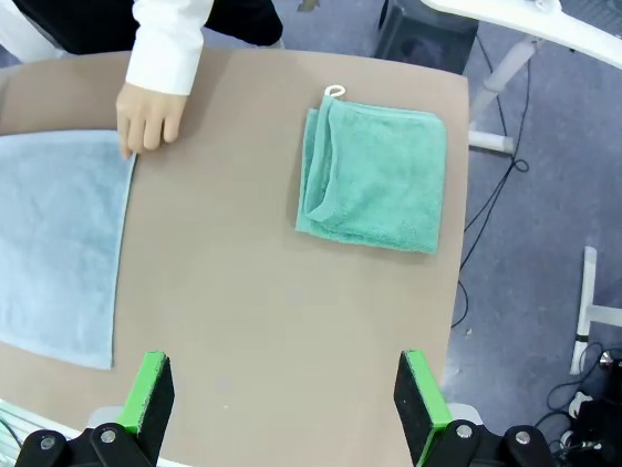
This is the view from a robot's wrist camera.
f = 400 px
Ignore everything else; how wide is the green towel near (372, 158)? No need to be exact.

Roughly 18 centimeters.

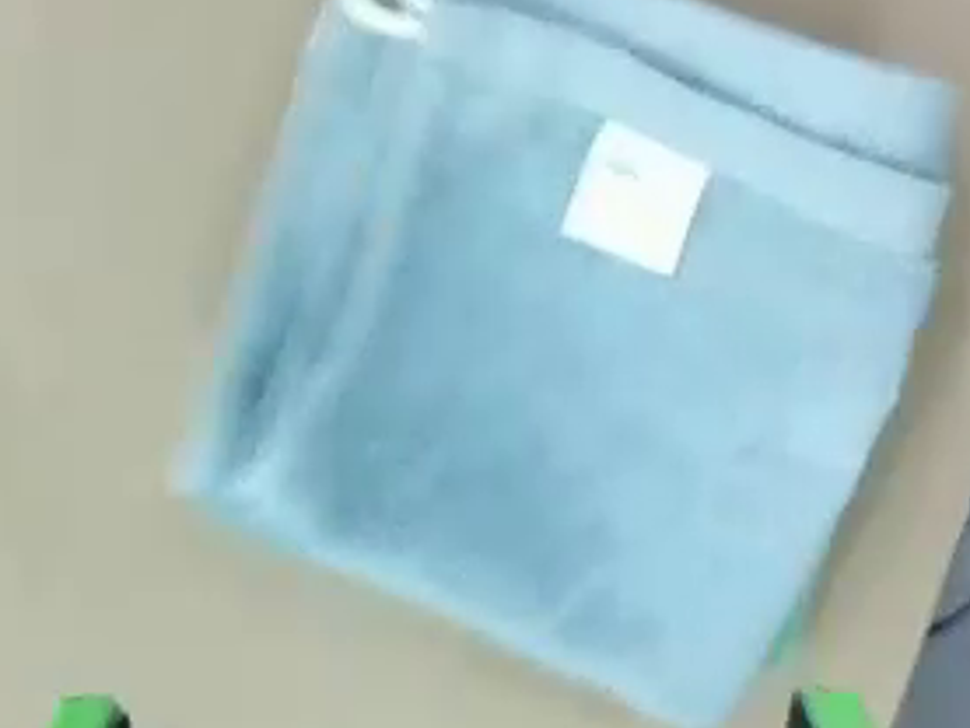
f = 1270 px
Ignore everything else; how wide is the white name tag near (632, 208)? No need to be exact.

Roughly 3 centimeters.

